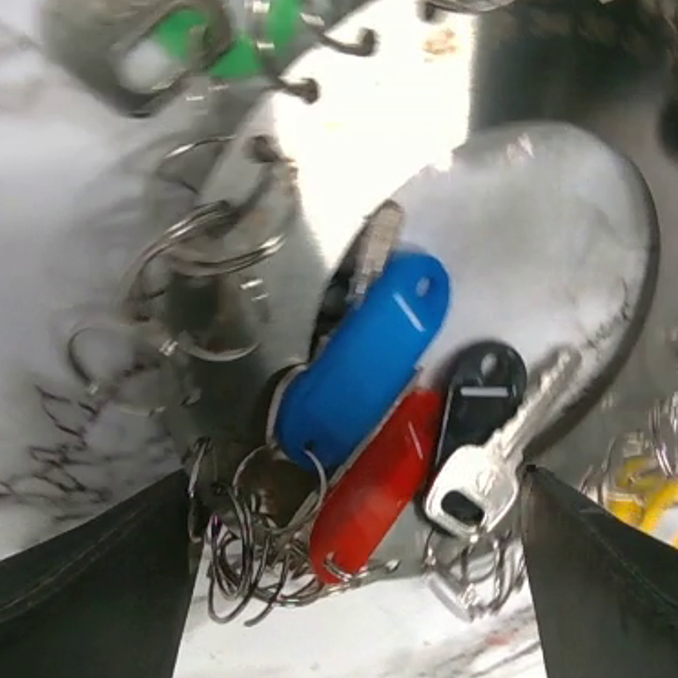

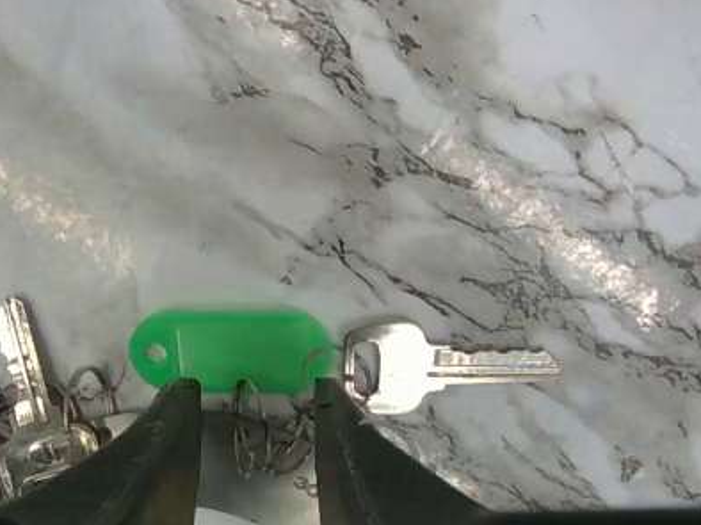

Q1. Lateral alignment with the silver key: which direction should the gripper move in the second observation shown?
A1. right

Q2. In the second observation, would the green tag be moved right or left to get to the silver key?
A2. right

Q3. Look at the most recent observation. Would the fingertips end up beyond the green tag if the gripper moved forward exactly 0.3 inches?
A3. no

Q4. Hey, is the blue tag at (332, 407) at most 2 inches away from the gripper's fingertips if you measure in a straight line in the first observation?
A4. yes

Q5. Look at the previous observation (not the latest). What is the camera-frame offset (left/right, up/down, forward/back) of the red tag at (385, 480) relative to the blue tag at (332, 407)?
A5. right by 0.4 inches; down by 0.6 inches; forward by 0.4 inches

